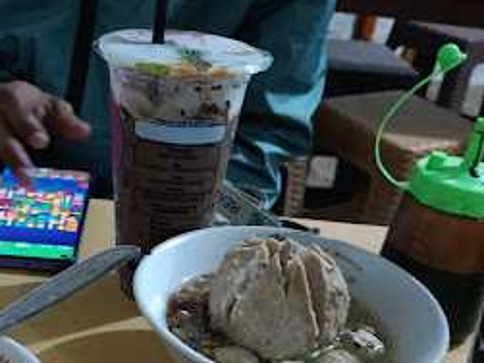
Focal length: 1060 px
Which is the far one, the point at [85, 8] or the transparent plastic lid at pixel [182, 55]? The point at [85, 8] is further.
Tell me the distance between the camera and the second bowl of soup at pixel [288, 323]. About 558 mm from the camera.
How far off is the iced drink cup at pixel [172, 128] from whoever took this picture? Its depth is about 586 mm.
